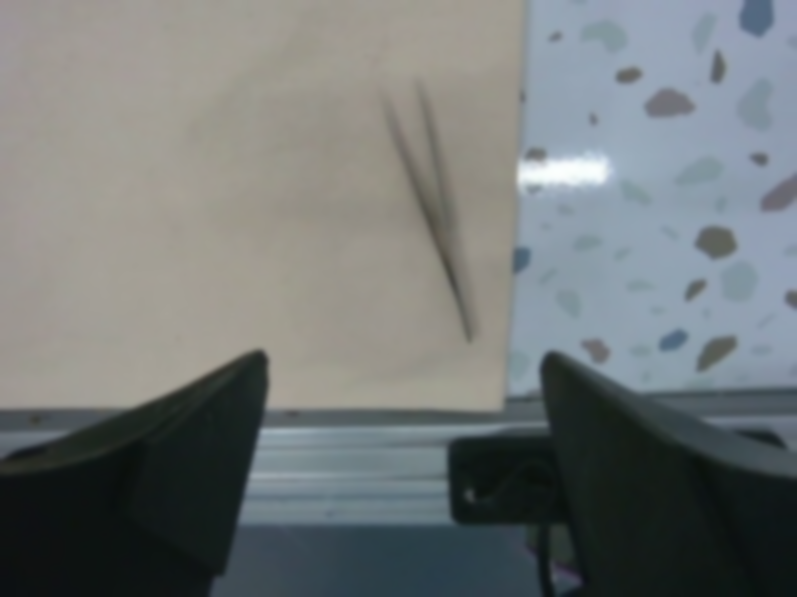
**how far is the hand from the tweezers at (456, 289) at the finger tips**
approx 4.3 inches

